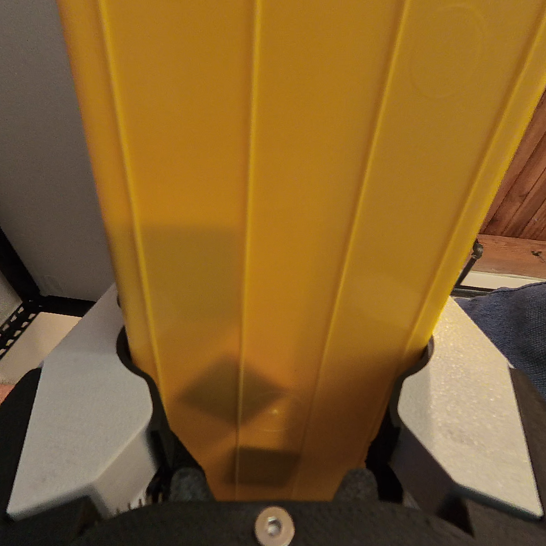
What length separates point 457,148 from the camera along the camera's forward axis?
6.3 centimetres

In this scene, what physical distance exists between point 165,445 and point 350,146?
0.247ft

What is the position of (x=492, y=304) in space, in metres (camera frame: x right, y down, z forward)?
(0.171, 0.026, 0.249)

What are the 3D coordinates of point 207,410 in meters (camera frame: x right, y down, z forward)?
(-0.020, 0.043, 0.097)

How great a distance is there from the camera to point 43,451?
0.200 ft

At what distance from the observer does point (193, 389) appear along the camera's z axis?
0.304 ft

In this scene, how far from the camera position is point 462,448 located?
0.198ft

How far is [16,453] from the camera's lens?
0.061 meters

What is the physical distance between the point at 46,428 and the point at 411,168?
9.1 centimetres

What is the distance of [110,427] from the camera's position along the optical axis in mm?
66

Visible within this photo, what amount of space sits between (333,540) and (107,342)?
7.4cm

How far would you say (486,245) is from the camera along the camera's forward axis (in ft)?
7.810

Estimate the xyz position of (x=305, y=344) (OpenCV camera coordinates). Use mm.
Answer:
(9, 19, 85)

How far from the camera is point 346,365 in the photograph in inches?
3.48

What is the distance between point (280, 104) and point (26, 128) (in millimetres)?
777

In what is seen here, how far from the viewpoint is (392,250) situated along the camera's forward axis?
73 mm
